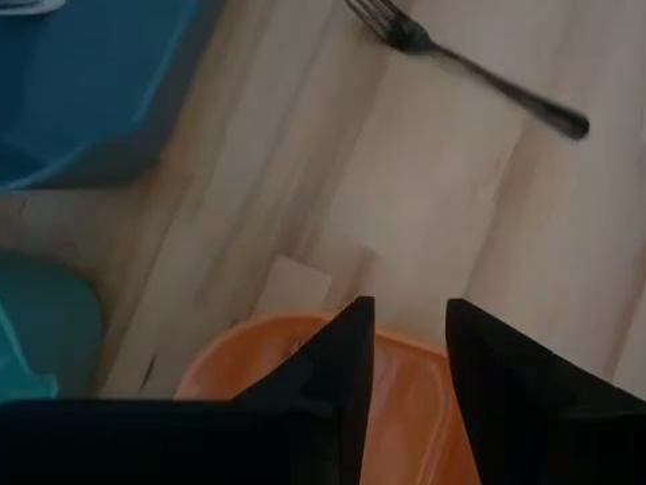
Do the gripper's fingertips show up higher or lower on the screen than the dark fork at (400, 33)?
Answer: lower
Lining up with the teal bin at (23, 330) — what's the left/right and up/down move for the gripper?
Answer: left 0.15 m; down 0.04 m
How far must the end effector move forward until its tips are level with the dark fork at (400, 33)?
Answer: 0.25 m
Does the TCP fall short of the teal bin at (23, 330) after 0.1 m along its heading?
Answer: no
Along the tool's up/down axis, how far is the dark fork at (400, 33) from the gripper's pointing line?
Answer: up 0.09 m
